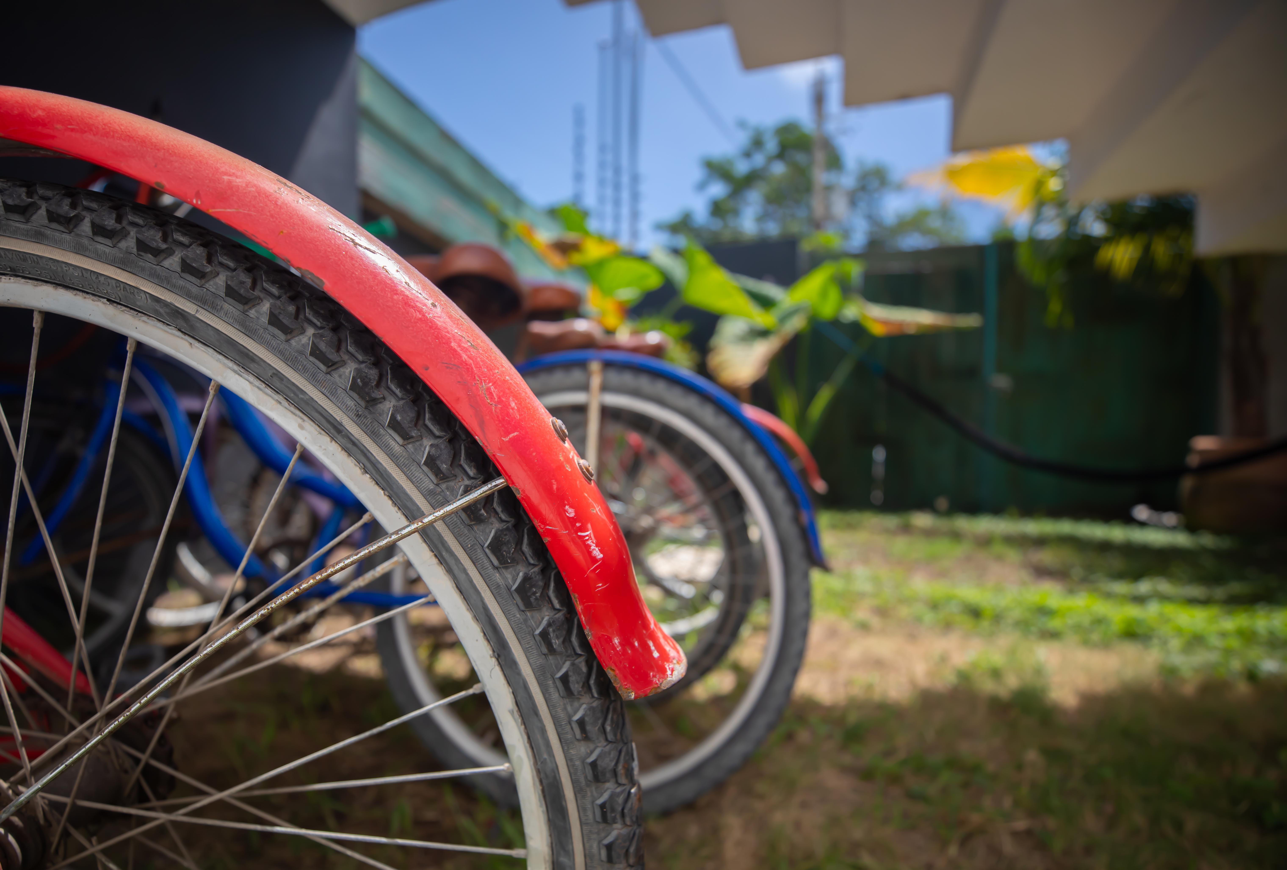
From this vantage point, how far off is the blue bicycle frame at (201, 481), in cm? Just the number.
111.0

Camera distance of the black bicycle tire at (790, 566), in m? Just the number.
1.073

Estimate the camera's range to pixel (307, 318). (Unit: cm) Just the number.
62.5

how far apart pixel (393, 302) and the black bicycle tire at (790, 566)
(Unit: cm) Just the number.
68.6

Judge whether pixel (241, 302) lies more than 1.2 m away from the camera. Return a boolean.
False

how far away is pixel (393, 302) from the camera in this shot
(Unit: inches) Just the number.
24.1

